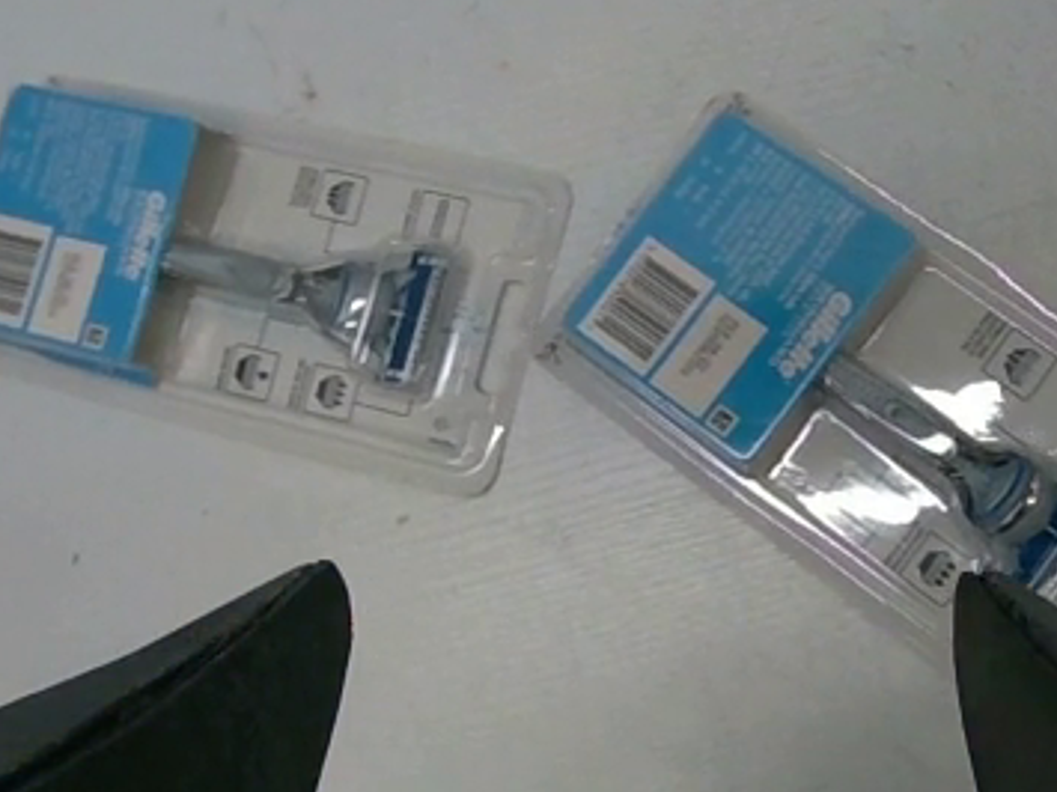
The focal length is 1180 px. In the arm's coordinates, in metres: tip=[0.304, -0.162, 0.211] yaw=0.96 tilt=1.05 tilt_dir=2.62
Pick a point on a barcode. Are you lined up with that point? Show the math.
Barcode: at (656, 293)
Where the gripper would land if lowered straight down: (778, 622)
Error right in the image ≈ -0.033 m
Error up in the image ≈ 0.091 m
Image right, in the arm's axes = (cos(yaw), sin(yaw)) = (cos(0.96), sin(0.96)) = (0.574, 0.819)
Image up, in the arm's axes = (-sin(yaw), cos(yaw)) = (-0.819, 0.574)
Move = error right × image right + error up × image up = -0.033 × (0.574, 0.819) + 0.091 × (-0.819, 0.574) = (-0.093, 0.025) m
New position = tip + move = (0.304, -0.162) + (-0.093, 0.025) = (0.211, -0.137) m
Distance to move = √((-0.093)² + 0.025²) = 0.096 m
Lined up (within 0.02 m)? 0.096 ≥ 0.02, so no
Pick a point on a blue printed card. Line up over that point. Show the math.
Blue printed card: at (742, 275)
Where the gripper would land if lowered straight down: (778, 622)
Error right in the image ≈ -0.009 m
Error up in the image ≈ 0.096 m
Image right, in the arm's axes = (cos(yaw), sin(yaw)) = (cos(0.96), sin(0.96)) = (0.574, 0.819)
Image up, in the arm's axes = (-sin(yaw), cos(yaw)) = (-0.819, 0.574)
Move = error right × image right + error up × image up = -0.009 × (0.574, 0.819) + 0.096 × (-0.819, 0.574) = (-0.084, 0.048) m
New position = tip + move = (0.304, -0.162) + (-0.084, 0.048) = (0.220, -0.114) m
Distance to move = √((-0.084)² + 0.048²) = 0.097 m
Lined up to begin with (within 0.02 m)? 0.097 ≥ 0.02, so no
